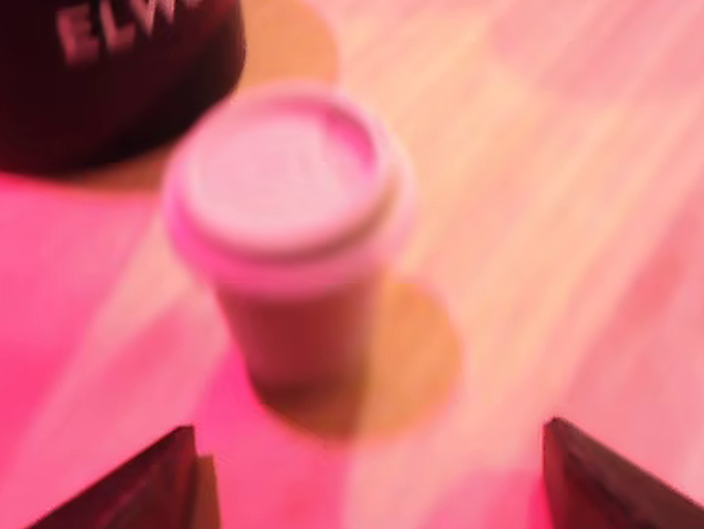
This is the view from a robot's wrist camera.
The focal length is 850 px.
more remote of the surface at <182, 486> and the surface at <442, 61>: surface at <442, 61>
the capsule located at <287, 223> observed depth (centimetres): 11.2
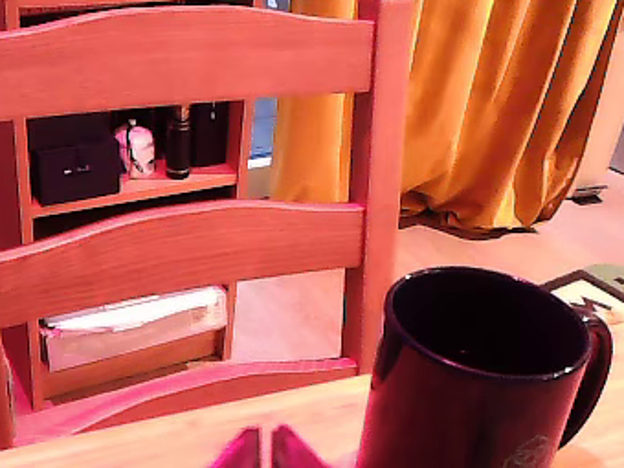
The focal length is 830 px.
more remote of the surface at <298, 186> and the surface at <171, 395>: surface at <298, 186>
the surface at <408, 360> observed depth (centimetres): 32.6
